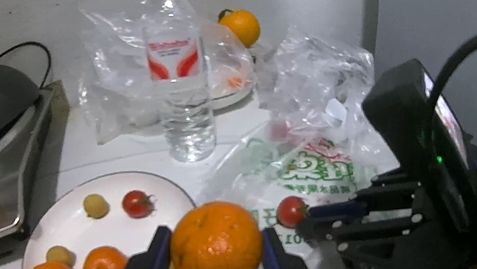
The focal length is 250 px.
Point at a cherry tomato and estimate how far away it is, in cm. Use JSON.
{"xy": [137, 204], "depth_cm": 22.8}
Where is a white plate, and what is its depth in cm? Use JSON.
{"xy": [118, 178], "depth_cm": 25.6}
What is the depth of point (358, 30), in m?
0.700
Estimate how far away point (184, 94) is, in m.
0.259
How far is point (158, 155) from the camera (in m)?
0.335
